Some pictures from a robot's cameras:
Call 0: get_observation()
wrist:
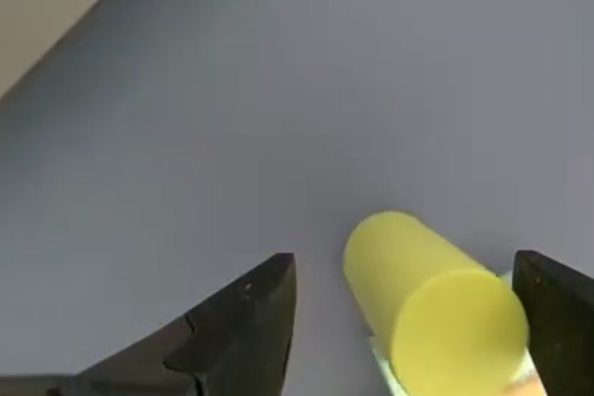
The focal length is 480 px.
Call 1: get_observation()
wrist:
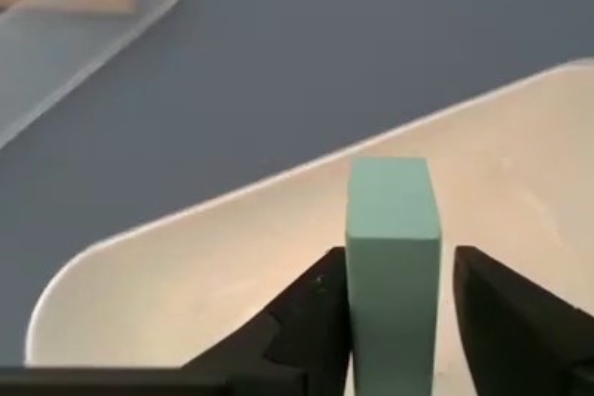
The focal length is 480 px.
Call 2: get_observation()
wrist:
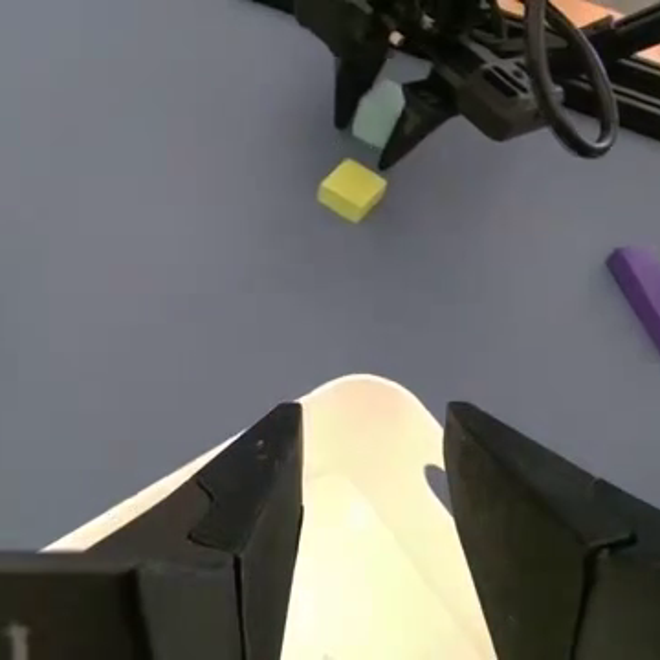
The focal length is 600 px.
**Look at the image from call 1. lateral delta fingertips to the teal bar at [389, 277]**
left: 5 millimeters

